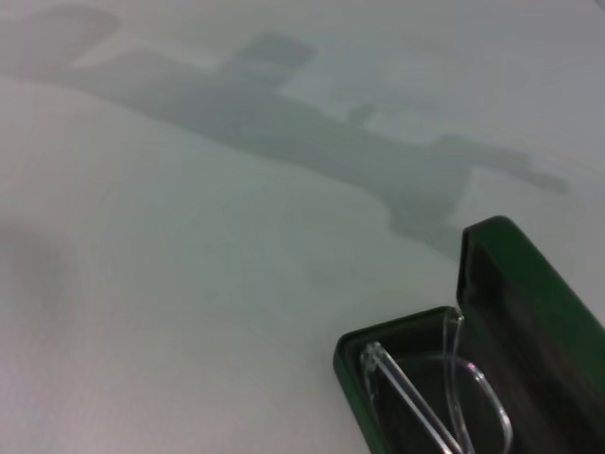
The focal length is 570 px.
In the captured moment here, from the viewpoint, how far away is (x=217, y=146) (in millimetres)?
362

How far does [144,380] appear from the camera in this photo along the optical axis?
24.9 centimetres

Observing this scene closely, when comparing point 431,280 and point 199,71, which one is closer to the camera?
point 431,280

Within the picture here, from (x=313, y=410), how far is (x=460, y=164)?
0.652ft

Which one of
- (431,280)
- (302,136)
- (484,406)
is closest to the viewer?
(484,406)

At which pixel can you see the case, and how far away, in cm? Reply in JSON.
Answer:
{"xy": [529, 274], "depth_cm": 21.6}

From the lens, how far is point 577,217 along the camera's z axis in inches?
13.78

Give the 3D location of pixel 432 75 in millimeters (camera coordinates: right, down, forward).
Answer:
(96, -119, 445)

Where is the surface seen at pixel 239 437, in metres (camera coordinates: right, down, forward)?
(-0.028, 0.086, 0.237)

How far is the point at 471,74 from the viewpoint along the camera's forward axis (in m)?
0.453

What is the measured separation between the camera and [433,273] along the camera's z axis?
30.7cm

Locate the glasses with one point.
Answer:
(454, 397)

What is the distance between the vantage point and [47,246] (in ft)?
0.963

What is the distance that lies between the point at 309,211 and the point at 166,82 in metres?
0.157

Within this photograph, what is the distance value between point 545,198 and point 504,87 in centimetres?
12.3

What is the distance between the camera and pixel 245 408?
0.246 m

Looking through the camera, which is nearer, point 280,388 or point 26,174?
point 280,388

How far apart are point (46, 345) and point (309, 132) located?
206 mm

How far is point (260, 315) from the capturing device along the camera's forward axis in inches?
10.96
